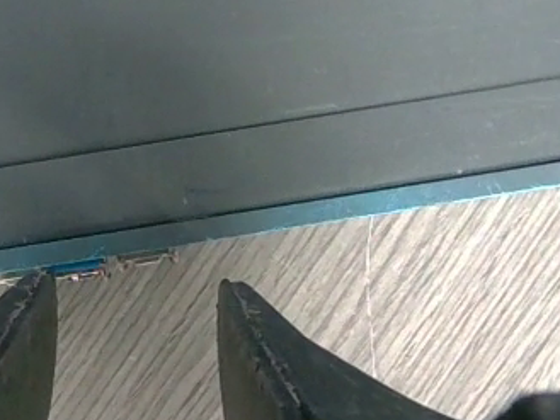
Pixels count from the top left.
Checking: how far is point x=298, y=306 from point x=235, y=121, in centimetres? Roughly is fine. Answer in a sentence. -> I'd say 6 cm.
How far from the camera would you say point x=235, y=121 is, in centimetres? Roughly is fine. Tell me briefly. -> Somewhere near 14 cm.
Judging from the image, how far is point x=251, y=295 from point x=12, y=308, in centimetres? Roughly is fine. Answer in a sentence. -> I get 4 cm.
